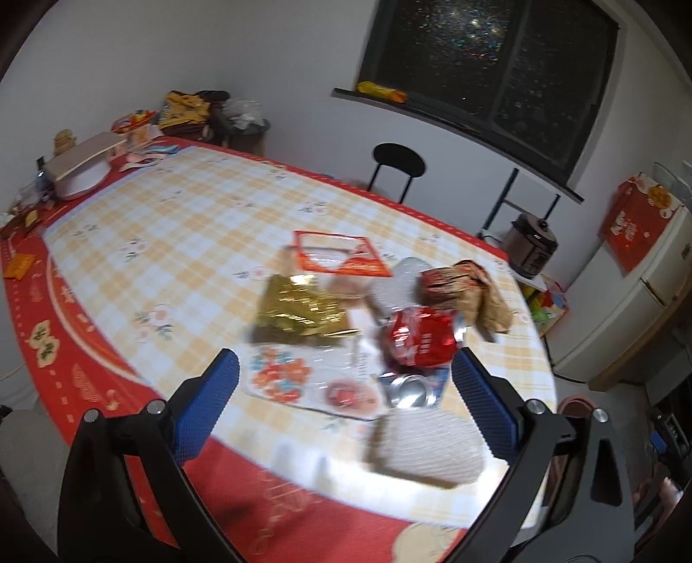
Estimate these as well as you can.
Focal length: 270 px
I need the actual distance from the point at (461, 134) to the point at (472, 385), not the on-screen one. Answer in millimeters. 1414
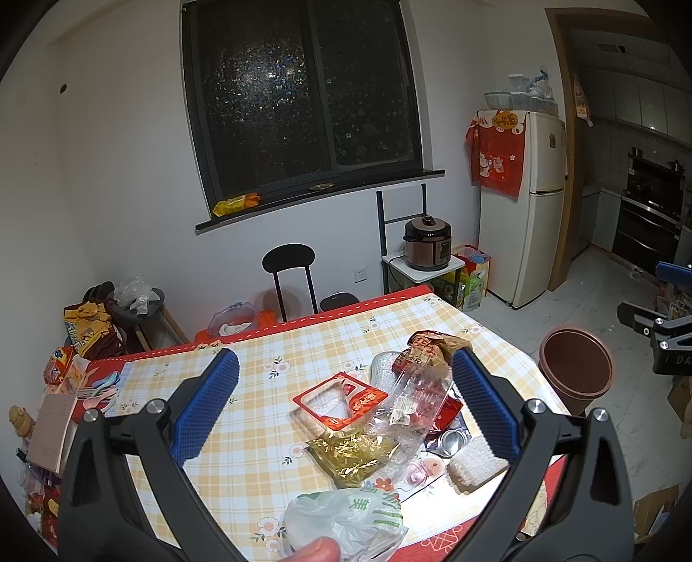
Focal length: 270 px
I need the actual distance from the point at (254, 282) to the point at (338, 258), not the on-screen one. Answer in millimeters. 530
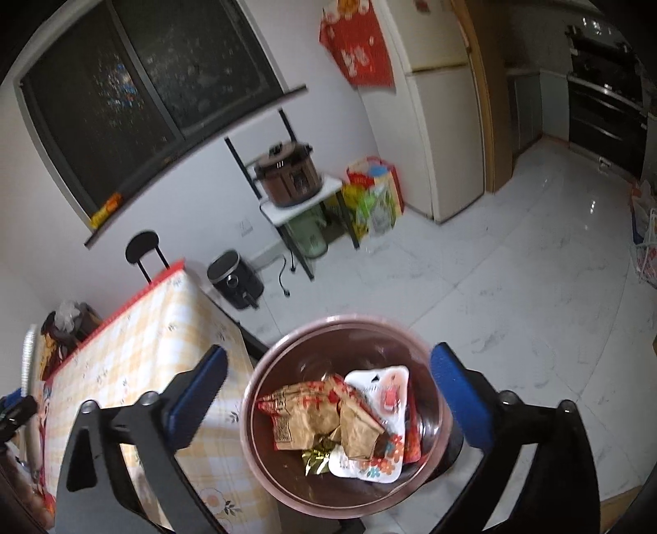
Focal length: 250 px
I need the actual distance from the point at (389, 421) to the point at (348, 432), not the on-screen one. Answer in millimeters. 69
